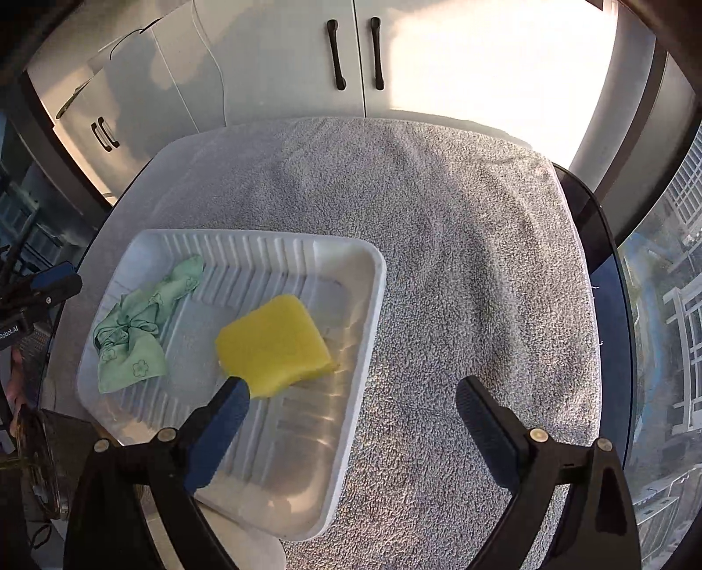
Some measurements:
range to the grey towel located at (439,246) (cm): 20.8
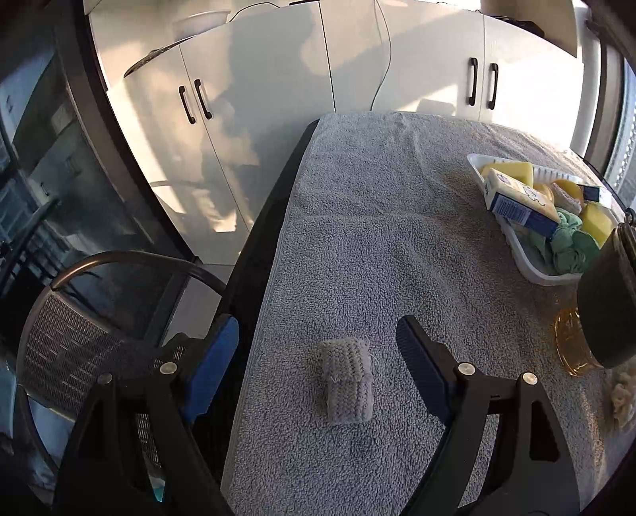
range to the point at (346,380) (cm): 12.5
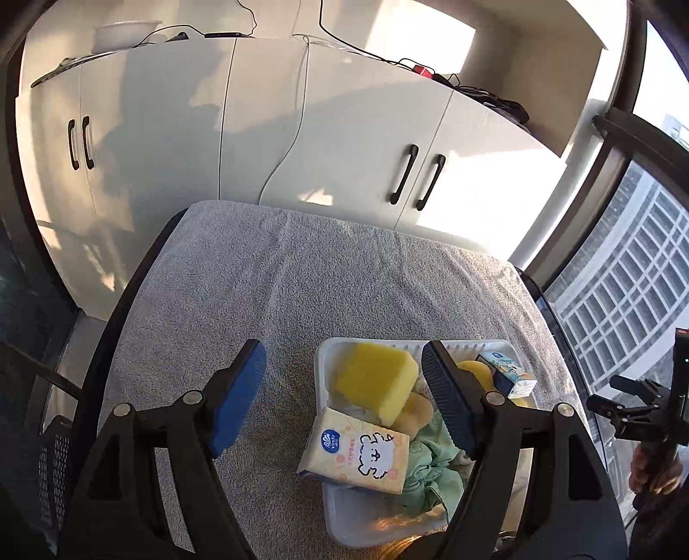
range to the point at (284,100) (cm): 36.8
